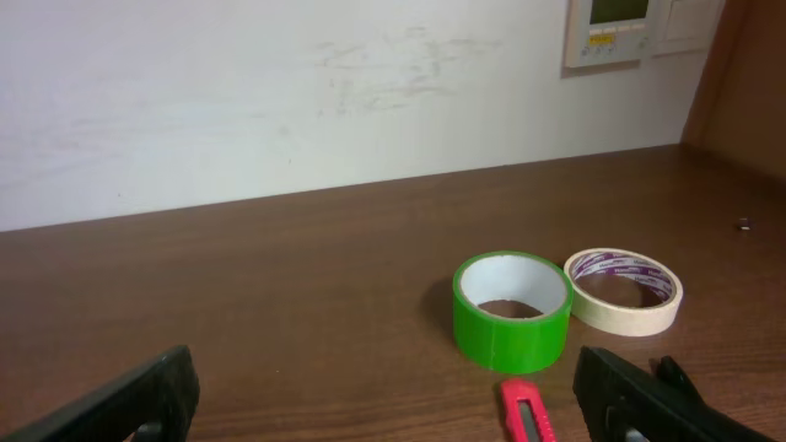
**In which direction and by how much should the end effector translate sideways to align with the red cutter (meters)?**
0.088 metres to the right or so.

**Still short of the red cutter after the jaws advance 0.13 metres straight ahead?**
no

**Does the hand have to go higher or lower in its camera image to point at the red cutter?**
That's a move down.

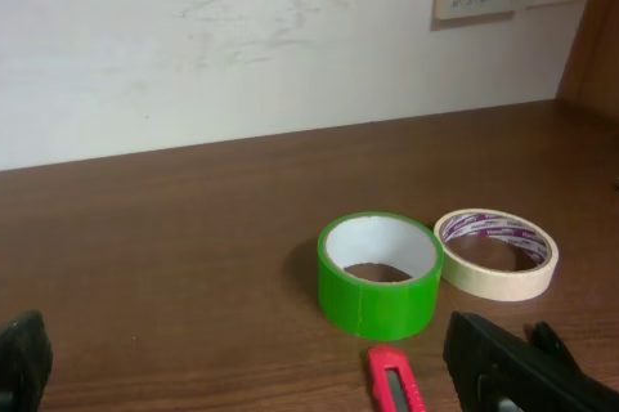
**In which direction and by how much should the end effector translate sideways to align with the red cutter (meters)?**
0.088 metres to the right or so.

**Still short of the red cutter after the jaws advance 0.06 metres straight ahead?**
yes

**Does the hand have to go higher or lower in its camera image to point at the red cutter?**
That's a move down.

